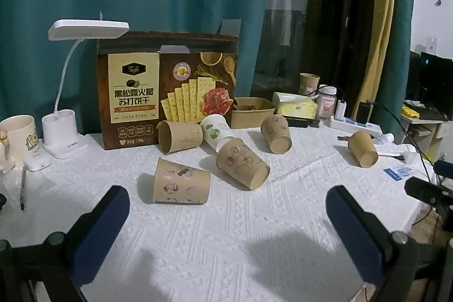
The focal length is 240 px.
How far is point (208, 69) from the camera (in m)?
0.538
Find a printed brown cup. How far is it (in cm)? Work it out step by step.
Pixel: (236, 159)
Edges: (221, 147), (266, 178)
Size in pixels = sqrt((266 - 221)^2 + (178 - 147)^2) = 55 px
True size: about 10.1 cm
Distance = focal length * true size / size in pixels = 240 * 10.1 / 55 = 44.1 cm
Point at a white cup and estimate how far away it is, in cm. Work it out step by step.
Pixel: (217, 133)
Edges: (205, 141), (226, 120)
Size in pixels = sqrt((226 - 205)^2 + (141 - 120)^2) = 30 px
True size: about 6.8 cm
Distance = focal length * true size / size in pixels = 240 * 6.8 / 30 = 54.4 cm
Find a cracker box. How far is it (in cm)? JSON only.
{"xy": [149, 80], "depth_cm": 47.9}
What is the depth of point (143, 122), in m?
0.505
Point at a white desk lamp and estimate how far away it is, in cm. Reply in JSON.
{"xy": [64, 142], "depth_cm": 44.1}
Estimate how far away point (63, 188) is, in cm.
33.4
